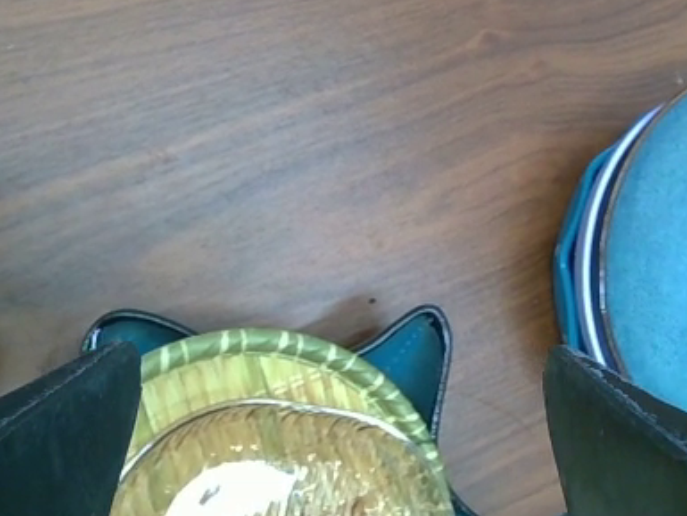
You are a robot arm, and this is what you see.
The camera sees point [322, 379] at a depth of 11 inches.
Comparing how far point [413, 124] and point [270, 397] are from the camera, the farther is point [413, 124].
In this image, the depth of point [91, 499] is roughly 5 inches.
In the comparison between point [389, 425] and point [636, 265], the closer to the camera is point [389, 425].
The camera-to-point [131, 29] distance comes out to 12 inches.
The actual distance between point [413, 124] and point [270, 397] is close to 6 inches.
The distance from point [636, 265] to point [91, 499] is 12 inches.
